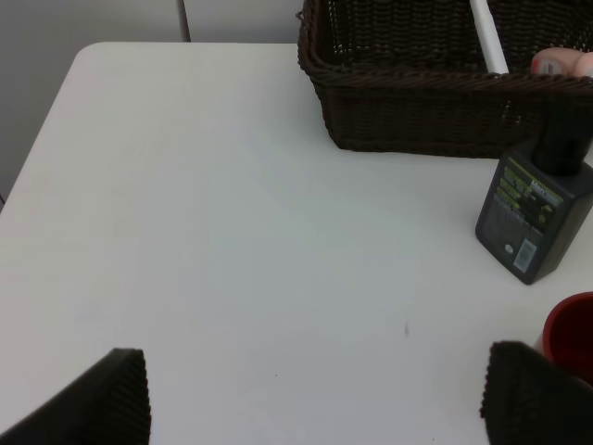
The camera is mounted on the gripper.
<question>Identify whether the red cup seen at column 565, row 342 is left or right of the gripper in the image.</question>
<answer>right</answer>
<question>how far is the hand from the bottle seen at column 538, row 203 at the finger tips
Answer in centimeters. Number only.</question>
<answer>32.4</answer>
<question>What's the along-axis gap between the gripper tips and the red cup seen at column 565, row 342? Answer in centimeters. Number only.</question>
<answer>21.6</answer>
